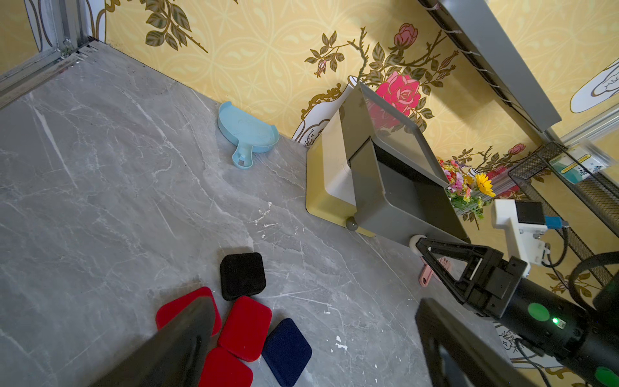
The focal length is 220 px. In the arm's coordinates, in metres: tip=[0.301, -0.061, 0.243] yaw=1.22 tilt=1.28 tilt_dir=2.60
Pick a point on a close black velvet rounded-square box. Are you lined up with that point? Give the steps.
Close black velvet rounded-square box: pixel (241, 268)
Where the gripper would land if it went straight down: (200, 366)
Error right in the image: about 0.022 m
Error up in the image: about 0.106 m
Image right, in the arm's axes = (cos(yaw), sin(yaw)) = (cos(1.22), sin(1.22)) = (0.344, 0.939)
Image up, in the arm's axes = (-sin(yaw), cos(yaw)) = (-0.939, 0.344)
Move = error right * image right + error up * image up = 0.022 * (0.344, 0.939) + 0.106 * (-0.939, 0.344) = (-0.092, 0.057) m
New position = tip + move = (0.301, -0.061) + (-0.092, 0.057) = (0.209, -0.004) m
Length of the move = sqrt((-0.092)^2 + 0.057^2) = 0.108 m
Lined up (within 0.02 m)? 0.108 >= 0.02, so no
